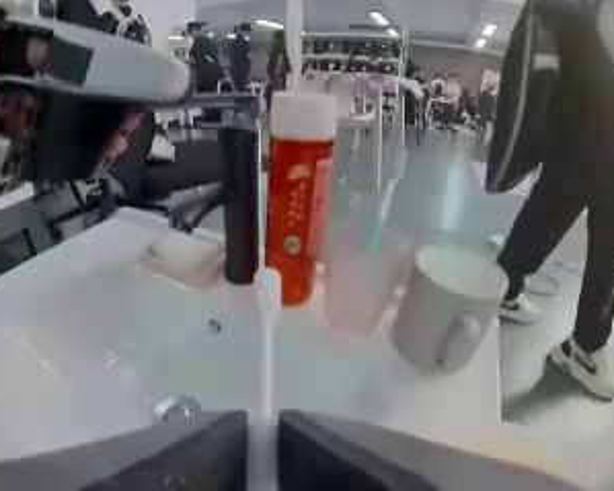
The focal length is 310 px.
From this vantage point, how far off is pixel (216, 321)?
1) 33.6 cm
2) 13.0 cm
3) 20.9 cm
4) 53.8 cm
1
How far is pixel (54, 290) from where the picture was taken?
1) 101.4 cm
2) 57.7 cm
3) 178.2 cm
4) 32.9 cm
4
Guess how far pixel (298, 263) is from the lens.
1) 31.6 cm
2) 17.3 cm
1
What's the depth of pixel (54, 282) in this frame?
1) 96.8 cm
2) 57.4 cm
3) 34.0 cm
3
